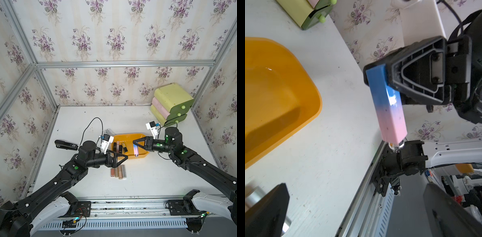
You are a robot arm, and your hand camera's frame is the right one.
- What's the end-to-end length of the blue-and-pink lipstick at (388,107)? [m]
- It measures roughly 0.071m.
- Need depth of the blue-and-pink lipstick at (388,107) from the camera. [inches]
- About 4.7in from the camera.
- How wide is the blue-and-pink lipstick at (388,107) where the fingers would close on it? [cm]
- Just about 2.5cm.
